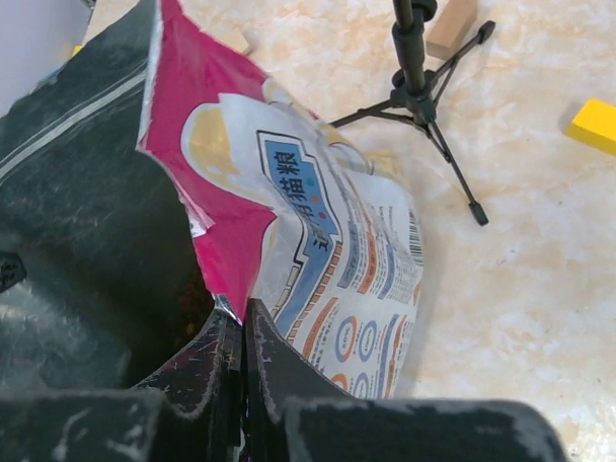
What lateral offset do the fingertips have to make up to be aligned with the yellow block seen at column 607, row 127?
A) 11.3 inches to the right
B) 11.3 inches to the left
A) 11.3 inches to the right
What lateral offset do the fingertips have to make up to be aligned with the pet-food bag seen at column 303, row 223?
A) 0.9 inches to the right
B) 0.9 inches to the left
A) 0.9 inches to the right
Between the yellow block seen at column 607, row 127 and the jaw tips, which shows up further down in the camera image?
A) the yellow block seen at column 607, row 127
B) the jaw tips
B) the jaw tips
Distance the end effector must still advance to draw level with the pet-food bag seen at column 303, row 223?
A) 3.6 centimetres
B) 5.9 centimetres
A) 3.6 centimetres
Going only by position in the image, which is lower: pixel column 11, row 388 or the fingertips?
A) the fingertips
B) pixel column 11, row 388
B) pixel column 11, row 388
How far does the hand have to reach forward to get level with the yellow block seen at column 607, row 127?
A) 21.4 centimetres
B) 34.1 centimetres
A) 21.4 centimetres
